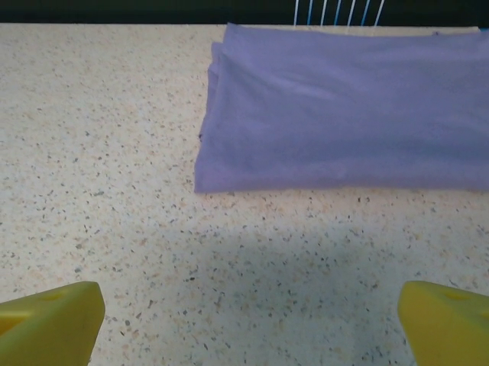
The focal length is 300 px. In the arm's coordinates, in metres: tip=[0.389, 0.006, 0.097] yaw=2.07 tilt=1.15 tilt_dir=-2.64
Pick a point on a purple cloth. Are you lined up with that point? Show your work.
Purple cloth: at (313, 110)
Going straight down, the gripper lands at: (249, 352)
Error right in the picture: about 0.057 m
Error up in the picture: about 0.184 m
Picture right, in the arm's axes = (cos(yaw), sin(yaw)) = (cos(2.07), sin(2.07)) = (-0.479, 0.878)
Picture up, in the arm's axes = (-sin(yaw), cos(yaw)) = (-0.878, -0.479)
Move = error right * picture right + error up * picture up = 0.057 * (-0.479, 0.878) + 0.184 * (-0.878, -0.479) = (-0.189, -0.038) m
Target = tip + move = (0.389, 0.006) + (-0.189, -0.038) = (0.200, -0.032) m
Length of the move = sqrt((-0.189)^2 + (-0.038)^2) = 0.193 m
Lined up (within 0.02 m)? 0.193 >= 0.02, so no
